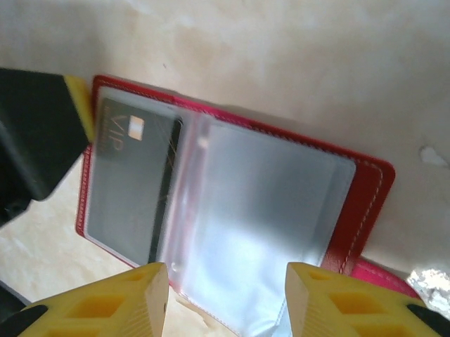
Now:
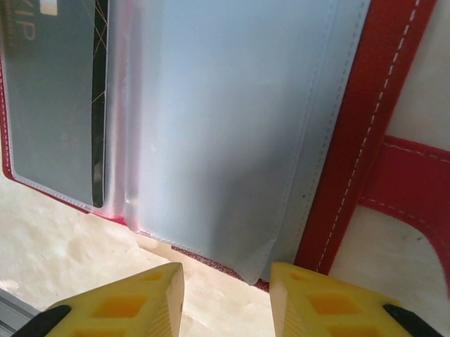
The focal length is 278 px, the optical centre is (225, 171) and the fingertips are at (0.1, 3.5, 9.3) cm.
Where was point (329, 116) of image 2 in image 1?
[326, 238]
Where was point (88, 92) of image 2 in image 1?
[156, 194]
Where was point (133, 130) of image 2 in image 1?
[185, 222]
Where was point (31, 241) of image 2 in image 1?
[83, 281]
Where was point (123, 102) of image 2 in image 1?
[180, 204]
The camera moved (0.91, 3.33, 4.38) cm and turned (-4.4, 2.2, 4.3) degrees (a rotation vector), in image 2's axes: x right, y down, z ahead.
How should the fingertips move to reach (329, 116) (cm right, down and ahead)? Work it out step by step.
Match in image 1: (326, 238)
Lens distortion: small
Without the rotation = (326, 238) rotated by (4.4, -2.2, -4.3) degrees = (317, 208)
Shift in y = 208 - 116 = 92 px
Pixels from centre = 208 - 171 = 37 px
Depth = (focal length * move down - pixels from centre * move ahead) / shift = (278 * 3.33 - 37 * 4.38) / 92 = (925.74 - 162.06) / 92 = 763.68 / 92 = 8.3 cm
Right of the camera = (x - centre x) * depth / focal length = (329 - 225) * 8.3 / 278 = 3.1 cm
Down from the camera = (y - centre y) * depth / focal length = (116 - 171) * 8.3 / 278 = -1.6 cm
Offset = (right, down, depth) - fingertips = (3.1, -1.6, 8.3) - (0.1, 3.5, 9.3) = (3.0, -5.1, -1.0) cm
Is that point where the fingertips would close? no
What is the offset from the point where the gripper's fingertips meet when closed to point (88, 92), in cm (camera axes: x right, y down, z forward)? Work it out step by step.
Match in image 1: (156, 194)
Lens distortion: small
Without the rotation = (156, 194) rotated by (4.4, -2.2, -4.3) degrees = (146, 178)
Shift in y = 178 - 92 = 86 px
Pixels from centre = 178 - 171 = 7 px
Depth = (focal length * move down - pixels from centre * move ahead) / shift = (278 * 3.33 - 7 * 4.38) / 86 = (925.74 - 30.66) / 86 = 895.08 / 86 = 10.4 cm
Right of the camera = (x - centre x) * depth / focal length = (88 - 225) * 10.4 / 278 = -5.1 cm
Down from the camera = (y - centre y) * depth / focal length = (92 - 171) * 10.4 / 278 = -3.0 cm
Offset = (right, down, depth) - fingertips = (-5.1, -3.0, 10.4) - (0.1, 3.5, 9.3) = (-5.2, -6.5, 1.1) cm
Is that point where the fingertips would close? no
